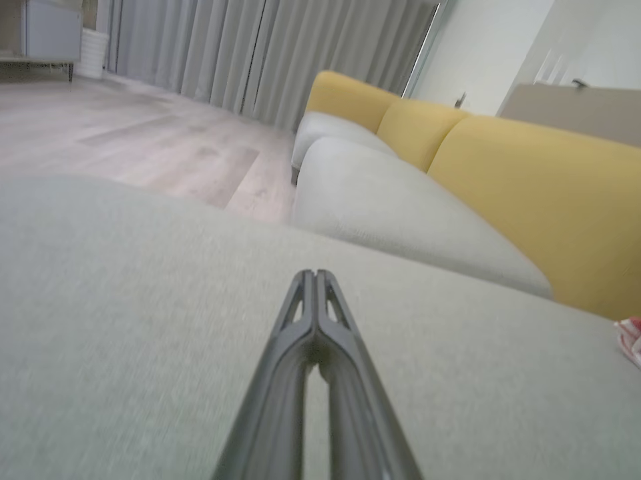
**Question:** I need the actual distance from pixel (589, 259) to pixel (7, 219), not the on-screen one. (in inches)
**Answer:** 38 inches

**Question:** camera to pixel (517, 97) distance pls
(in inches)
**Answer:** 65 inches

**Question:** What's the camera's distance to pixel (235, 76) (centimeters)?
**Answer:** 332 centimeters

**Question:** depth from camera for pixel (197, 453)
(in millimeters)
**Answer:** 147 millimeters

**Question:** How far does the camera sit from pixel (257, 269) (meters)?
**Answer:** 0.30 meters

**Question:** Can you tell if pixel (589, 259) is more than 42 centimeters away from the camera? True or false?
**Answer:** True

